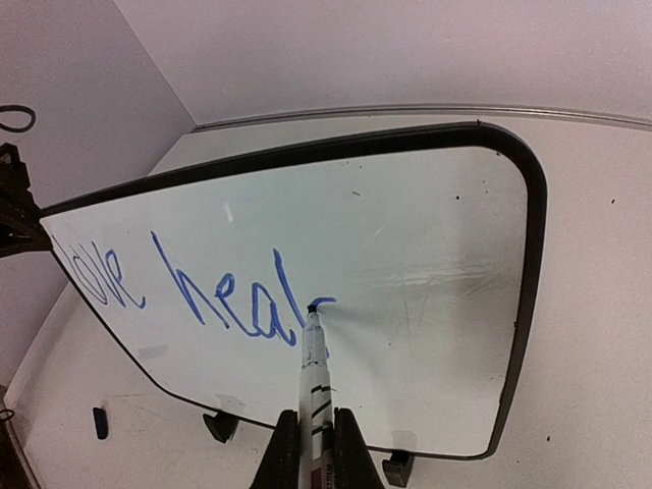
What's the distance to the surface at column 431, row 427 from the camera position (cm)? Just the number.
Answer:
17.0
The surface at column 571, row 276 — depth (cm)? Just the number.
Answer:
24.9
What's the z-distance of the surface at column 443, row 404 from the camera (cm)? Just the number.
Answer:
15.2
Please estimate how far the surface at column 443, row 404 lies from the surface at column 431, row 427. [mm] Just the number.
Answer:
29
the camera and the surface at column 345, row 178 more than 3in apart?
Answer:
Yes
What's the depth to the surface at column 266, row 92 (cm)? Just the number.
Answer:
62.7
